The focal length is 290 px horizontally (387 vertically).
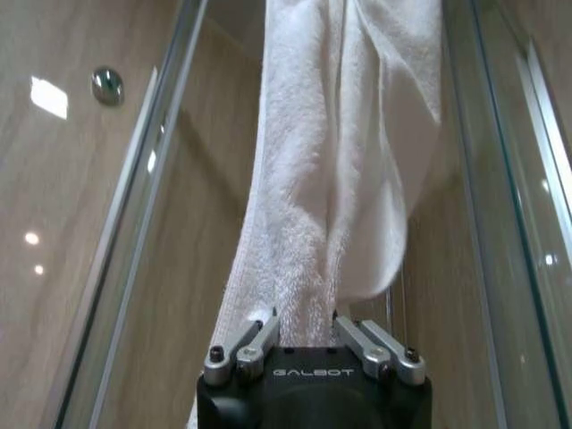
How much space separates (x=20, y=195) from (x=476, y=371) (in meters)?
1.261

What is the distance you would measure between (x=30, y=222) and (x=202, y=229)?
18.55 inches

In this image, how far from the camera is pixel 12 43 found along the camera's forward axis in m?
0.807

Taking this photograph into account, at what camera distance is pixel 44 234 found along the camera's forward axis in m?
0.778

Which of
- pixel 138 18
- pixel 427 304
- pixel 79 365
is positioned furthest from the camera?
pixel 138 18

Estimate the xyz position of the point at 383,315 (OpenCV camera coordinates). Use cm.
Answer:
(32.1, 25.4, 100.9)

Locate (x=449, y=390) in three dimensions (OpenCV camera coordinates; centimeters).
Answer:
(43.9, 36.1, 80.6)

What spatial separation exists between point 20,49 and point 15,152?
227 millimetres

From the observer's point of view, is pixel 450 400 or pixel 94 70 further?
pixel 94 70

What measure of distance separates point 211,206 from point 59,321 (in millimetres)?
518

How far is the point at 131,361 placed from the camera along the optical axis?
82.0 centimetres

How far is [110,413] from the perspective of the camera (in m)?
0.755

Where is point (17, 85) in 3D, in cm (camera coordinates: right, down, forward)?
(-76.1, -27.4, 79.6)

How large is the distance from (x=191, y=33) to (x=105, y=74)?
453 millimetres

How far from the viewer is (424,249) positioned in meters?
0.955

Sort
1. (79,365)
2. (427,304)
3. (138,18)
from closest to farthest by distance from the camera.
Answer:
1. (79,365)
2. (427,304)
3. (138,18)

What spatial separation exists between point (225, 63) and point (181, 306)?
81.7 cm

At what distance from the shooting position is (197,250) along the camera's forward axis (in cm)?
102.1

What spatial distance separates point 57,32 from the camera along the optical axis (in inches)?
34.55

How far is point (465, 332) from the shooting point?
0.799 metres

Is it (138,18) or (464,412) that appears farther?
(138,18)

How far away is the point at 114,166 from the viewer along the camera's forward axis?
90.3cm

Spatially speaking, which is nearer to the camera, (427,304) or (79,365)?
(79,365)
